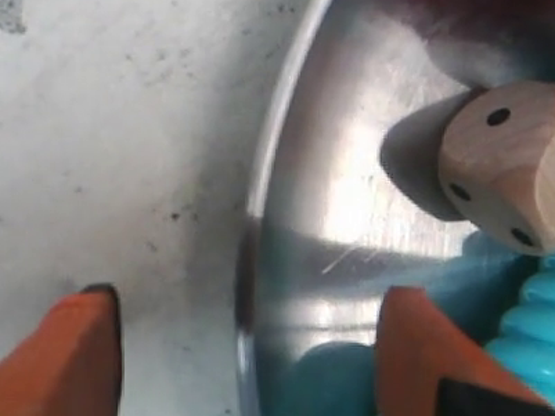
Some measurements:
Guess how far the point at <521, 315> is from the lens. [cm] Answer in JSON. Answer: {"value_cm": 16.3}
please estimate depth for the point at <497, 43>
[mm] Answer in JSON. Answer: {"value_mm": 155}
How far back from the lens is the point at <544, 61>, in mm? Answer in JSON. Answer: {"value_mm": 162}
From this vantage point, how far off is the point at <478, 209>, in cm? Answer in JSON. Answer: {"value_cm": 15.0}
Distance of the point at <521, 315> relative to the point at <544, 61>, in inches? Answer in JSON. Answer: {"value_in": 2.3}
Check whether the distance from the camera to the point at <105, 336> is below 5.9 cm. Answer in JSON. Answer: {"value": false}
